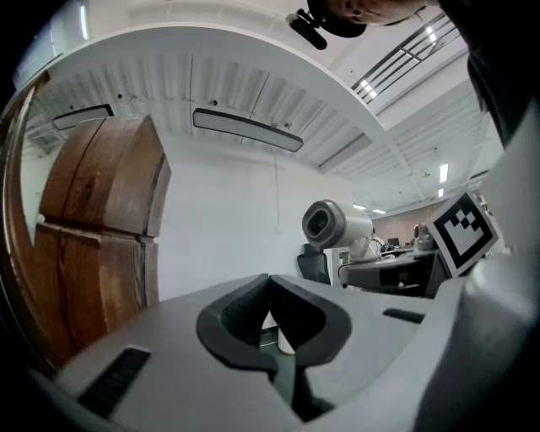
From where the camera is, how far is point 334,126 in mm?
1516

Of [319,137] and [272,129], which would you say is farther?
[319,137]

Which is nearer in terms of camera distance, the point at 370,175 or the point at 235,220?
the point at 235,220

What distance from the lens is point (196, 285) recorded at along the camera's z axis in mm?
1113

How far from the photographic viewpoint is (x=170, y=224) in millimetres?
1162

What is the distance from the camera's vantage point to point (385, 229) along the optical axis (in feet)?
18.538

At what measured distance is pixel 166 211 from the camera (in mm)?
1171

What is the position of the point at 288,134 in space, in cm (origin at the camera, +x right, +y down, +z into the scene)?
(19.8, -89.4, 129.9)

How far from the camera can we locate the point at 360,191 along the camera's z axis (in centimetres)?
336.7

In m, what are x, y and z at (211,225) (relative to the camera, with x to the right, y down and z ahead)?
(-0.671, 0.140, 1.359)

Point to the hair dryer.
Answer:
(324, 223)

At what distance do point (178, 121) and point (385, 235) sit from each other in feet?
29.775

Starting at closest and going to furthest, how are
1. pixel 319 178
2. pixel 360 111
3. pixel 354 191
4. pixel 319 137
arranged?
pixel 360 111 → pixel 319 137 → pixel 319 178 → pixel 354 191

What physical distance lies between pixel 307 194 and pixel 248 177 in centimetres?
105.8

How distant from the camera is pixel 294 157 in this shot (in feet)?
7.426

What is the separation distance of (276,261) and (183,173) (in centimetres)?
161.1

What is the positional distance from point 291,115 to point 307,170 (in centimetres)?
115.7

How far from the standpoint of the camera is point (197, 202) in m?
1.355
